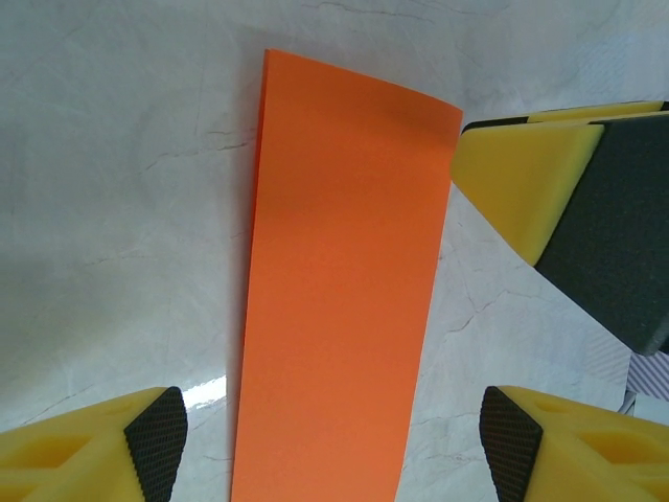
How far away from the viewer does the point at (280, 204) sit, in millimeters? 138 mm.
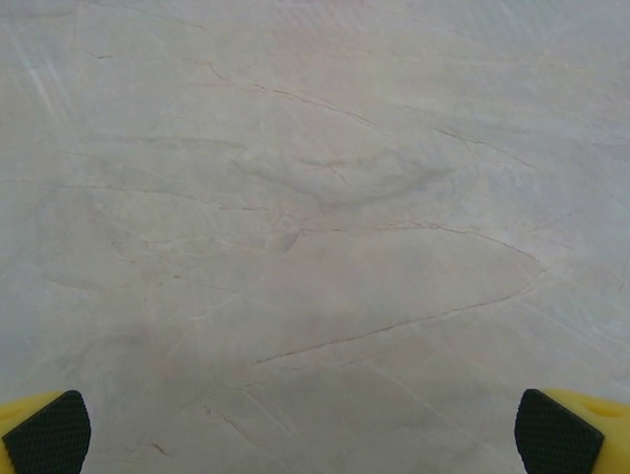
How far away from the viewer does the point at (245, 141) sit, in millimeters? 219 mm.
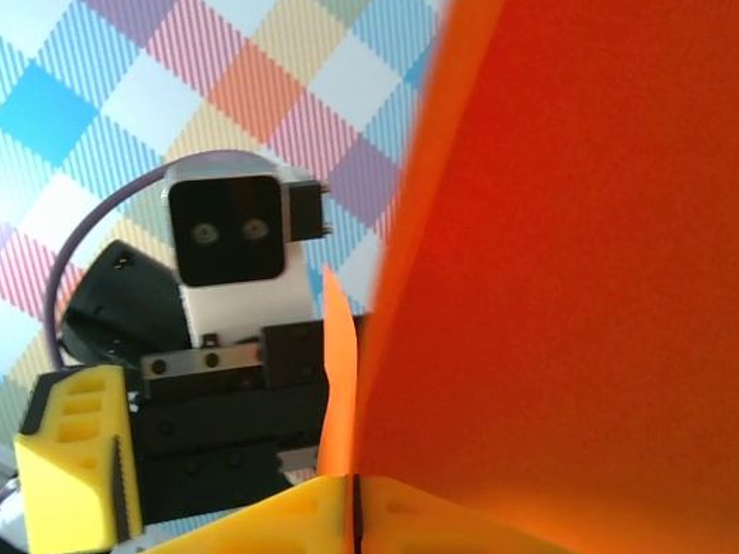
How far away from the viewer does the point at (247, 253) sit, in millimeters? 205 mm.
